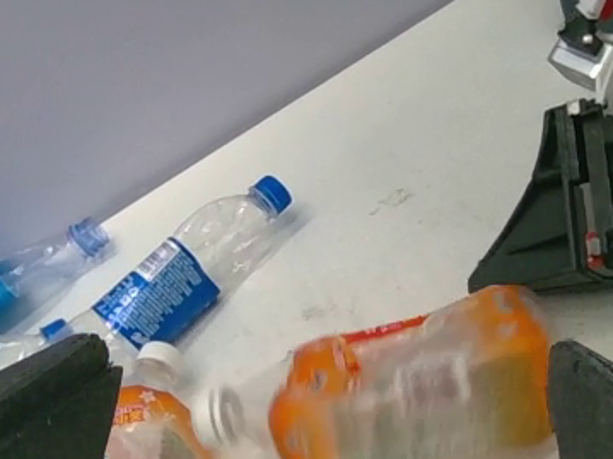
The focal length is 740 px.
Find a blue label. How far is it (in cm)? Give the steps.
Position in the image: (161, 297)
Opposite edges: (122, 334), (199, 265)
Span in the image = sqrt((199 - 122)**2 + (334 - 265)**2) = 103 px
True span ~ 7.3 cm
Distance = focal length * true span / span in the image = 740 * 7.3 / 103 = 52.4 cm
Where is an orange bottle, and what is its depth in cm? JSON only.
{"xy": [398, 396], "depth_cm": 34.1}
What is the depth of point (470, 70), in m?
0.67
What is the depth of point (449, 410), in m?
0.34
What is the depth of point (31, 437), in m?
0.11
